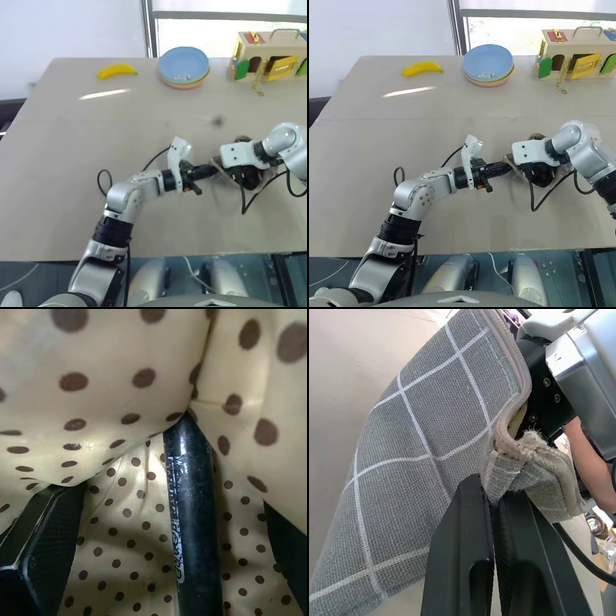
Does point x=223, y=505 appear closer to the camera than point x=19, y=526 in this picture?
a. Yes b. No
b

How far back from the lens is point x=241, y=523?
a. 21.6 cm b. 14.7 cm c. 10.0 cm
c

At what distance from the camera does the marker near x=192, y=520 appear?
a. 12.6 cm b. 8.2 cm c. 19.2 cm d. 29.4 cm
b

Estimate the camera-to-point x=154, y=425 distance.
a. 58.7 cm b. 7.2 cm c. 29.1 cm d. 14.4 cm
b

